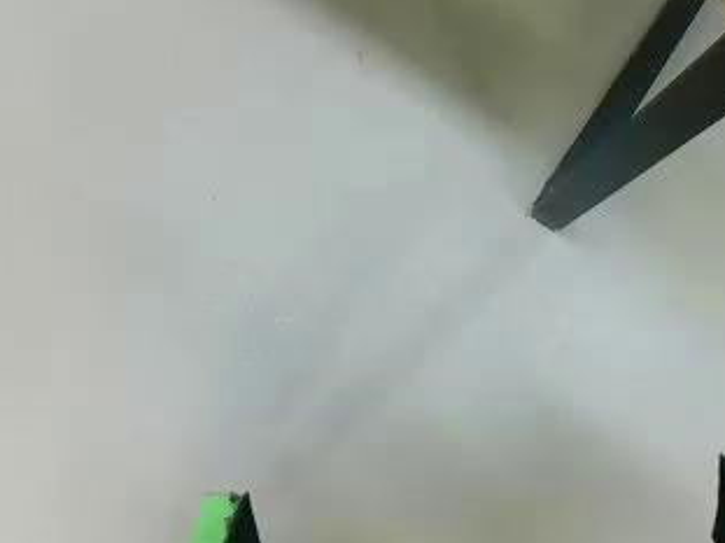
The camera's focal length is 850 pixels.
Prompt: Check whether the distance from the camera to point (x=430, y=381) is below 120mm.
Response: No.

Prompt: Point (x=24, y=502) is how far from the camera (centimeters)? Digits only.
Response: 27.3

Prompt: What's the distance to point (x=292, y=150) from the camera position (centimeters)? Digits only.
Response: 27.2

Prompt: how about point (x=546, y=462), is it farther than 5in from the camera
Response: Yes.

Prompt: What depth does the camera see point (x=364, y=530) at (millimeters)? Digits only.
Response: 259

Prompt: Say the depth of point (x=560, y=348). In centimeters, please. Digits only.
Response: 25.7

